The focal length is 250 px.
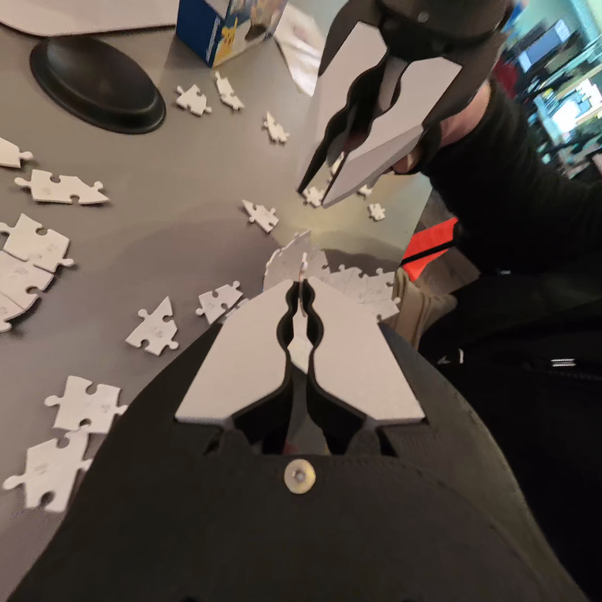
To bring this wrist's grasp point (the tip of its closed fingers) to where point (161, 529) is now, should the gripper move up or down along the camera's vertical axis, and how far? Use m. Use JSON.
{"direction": "down", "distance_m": 0.048}

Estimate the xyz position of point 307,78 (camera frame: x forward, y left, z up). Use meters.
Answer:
(0.414, -0.011, 0.365)

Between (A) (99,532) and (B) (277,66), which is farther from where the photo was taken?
(B) (277,66)

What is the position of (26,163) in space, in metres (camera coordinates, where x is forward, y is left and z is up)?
(0.173, 0.188, 0.094)

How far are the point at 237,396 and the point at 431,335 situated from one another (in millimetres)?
353

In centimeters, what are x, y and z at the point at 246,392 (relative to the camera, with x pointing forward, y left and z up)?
(6.9, 1.5, -2.5)

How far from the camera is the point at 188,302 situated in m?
0.204

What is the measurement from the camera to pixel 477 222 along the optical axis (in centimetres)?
31.1

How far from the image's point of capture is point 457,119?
17.9 centimetres

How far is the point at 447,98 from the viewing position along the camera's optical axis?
0.440ft

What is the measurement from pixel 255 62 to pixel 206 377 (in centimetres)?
45.0

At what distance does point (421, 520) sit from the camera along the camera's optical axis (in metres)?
0.043

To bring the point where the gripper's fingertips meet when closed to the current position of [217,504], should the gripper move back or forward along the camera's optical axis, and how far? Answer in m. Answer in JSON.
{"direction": "back", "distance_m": 0.098}

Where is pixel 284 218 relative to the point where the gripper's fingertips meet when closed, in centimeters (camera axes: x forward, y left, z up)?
(14.7, 1.9, 8.4)

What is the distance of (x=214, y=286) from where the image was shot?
0.720 ft

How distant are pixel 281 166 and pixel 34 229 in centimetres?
24.3

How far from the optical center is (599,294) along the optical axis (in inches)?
9.55

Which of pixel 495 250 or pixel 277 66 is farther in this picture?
pixel 277 66

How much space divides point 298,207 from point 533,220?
0.897 ft

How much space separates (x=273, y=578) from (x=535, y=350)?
301 millimetres

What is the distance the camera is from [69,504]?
13.7cm

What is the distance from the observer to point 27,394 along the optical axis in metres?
0.141

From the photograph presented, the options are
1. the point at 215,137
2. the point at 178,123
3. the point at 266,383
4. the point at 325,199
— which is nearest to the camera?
the point at 266,383

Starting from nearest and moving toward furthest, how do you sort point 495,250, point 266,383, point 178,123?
point 266,383, point 178,123, point 495,250

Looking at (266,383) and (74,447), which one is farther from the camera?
(74,447)

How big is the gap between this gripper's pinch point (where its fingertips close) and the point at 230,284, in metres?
0.107

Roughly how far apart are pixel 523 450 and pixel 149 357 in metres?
0.309
